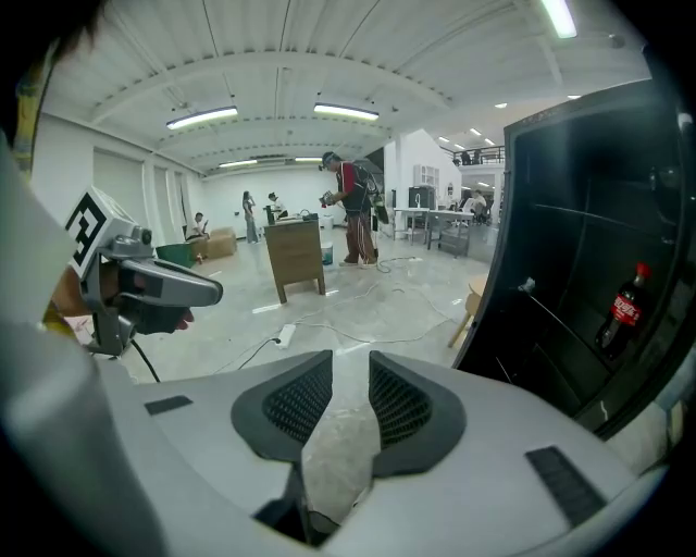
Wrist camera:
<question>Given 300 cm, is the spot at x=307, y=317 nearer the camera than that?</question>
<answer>yes</answer>
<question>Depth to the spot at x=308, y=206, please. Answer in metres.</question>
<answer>5.388 m</answer>
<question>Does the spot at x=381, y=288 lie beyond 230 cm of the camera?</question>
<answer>no</answer>
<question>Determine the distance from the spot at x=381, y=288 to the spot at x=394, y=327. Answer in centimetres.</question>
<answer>59.8 cm</answer>
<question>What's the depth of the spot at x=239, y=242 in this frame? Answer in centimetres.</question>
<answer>498.3 cm</answer>
